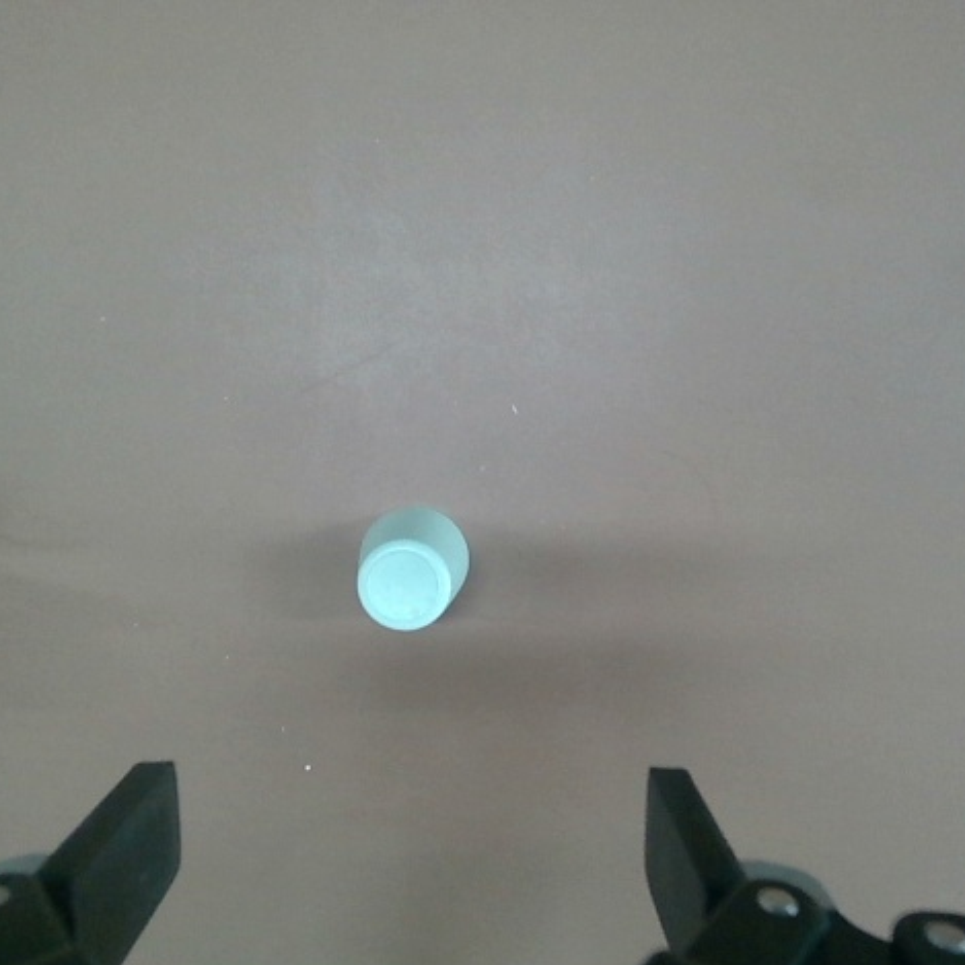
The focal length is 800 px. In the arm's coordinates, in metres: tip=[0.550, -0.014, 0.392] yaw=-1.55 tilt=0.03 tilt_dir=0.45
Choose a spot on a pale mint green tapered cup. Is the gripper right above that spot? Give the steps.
Pale mint green tapered cup: pixel (416, 550)
Spot straight below the gripper: (460, 534)
Gap right in the picture ≈ -0.024 m
Gap up in the picture ≈ 0.001 m
Picture right, in the arm's axes = (cos(yaw), sin(yaw)) = (cos(-1.55), sin(-1.55)) = (0.021, -1.000)
Picture up, in the arm's axes = (-sin(yaw), cos(yaw)) = (1.000, 0.021)
Move = gap right * picture right + gap up * picture up = -0.024 * (0.021, -1.000) + 0.001 * (1.000, 0.021) = (0.000, 0.024) m
New position = tip + move = (0.550, -0.014) + (0.000, 0.024) = (0.550, 0.010) m
Distance to move = sqrt(0.000^2 + 0.024^2) = 0.024 m
Lined up (within 0.02 m)? 0.024 >= 0.02, so no
